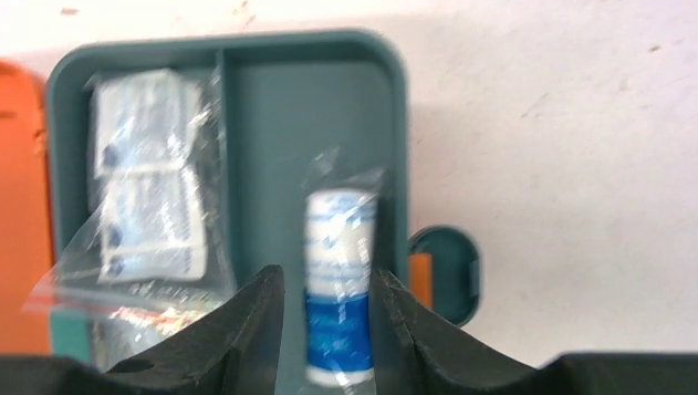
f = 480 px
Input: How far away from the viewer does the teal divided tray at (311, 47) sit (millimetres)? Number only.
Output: 204
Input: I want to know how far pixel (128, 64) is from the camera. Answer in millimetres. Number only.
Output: 215
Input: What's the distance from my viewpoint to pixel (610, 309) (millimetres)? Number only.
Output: 323
